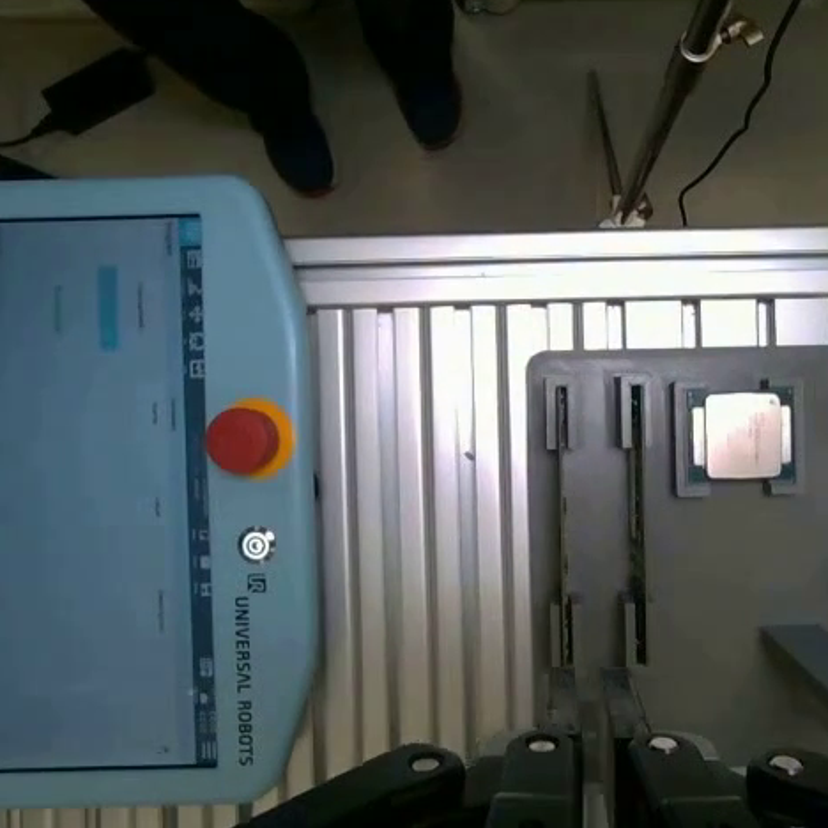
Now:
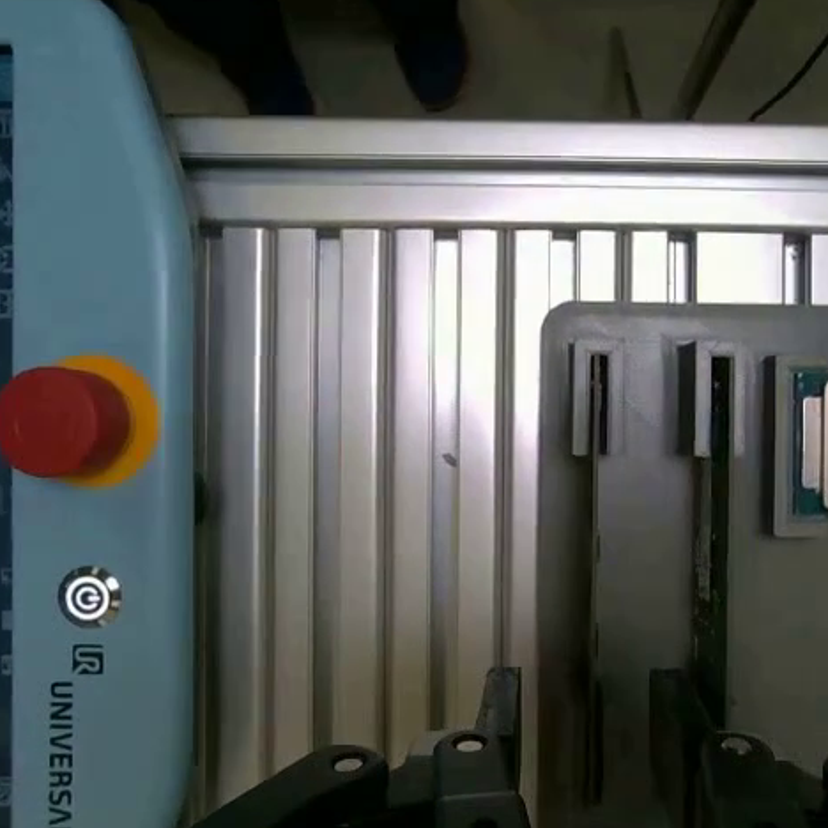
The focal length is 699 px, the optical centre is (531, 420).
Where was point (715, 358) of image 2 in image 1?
[633, 386]
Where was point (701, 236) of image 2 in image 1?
[628, 303]
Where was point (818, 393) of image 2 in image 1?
[701, 405]
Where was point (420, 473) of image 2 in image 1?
[450, 465]
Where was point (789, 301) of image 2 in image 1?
[686, 343]
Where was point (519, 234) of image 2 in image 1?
[509, 306]
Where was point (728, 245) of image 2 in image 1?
[646, 307]
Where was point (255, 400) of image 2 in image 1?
[341, 421]
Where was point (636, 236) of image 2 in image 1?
[585, 305]
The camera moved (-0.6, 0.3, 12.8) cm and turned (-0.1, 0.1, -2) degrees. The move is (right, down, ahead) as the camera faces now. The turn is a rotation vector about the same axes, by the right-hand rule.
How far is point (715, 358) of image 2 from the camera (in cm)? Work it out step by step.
In image 1: (633, 386)
Lens distortion: small
With the camera's turn undone = (633, 386) rotated by (0.1, -0.1, 2) degrees = (633, 388)
Shift in x = 633 − 715 = -82 px
Pixels from centre = 633 − 531 = 102 px
Depth = (focal length × move right − pixels from centre × move ahead) / shift = (699 × (-0.6) − 102 × 12.8) / (-82) = (-419.4 − 1305.6) / (-82) = -1725 / (-82) = 21.0 cm
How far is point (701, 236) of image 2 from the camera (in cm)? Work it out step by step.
In image 1: (628, 303)
Lens distortion: small
With the camera's turn undone = (628, 303) rotated by (0.1, -0.1, 2) degrees = (631, 305)
Shift in x = 631 − 701 = -70 px
Pixels from centre = 631 − 531 = 100 px
Depth = (focal length × move right − pixels from centre × move ahead) / shift = (699 × (-0.6) − 100 × 12.8) / (-70) = (-419.4 − 1280) / (-70) = -1699.4 / (-70) = 24.3 cm
